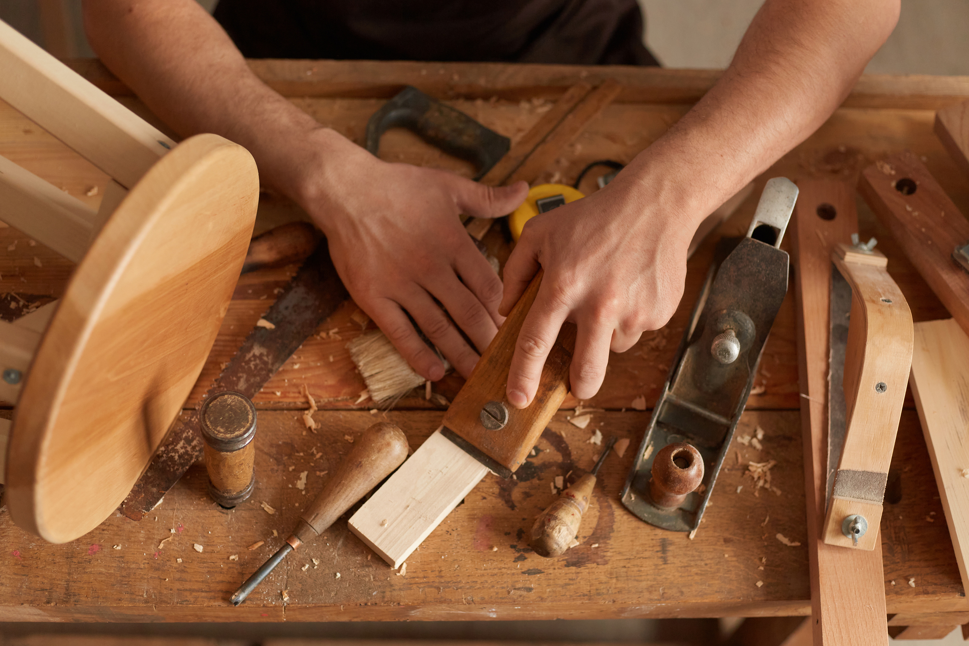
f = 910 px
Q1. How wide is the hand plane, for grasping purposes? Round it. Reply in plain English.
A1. Around 0.06 metres across.

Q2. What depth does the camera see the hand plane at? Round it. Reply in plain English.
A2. That's 0.63 metres.

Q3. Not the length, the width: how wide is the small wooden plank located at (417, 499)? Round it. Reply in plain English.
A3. 0.04 metres, roughly.

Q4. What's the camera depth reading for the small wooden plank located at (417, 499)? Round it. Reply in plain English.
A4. Roughly 0.59 metres from the viewpoint.

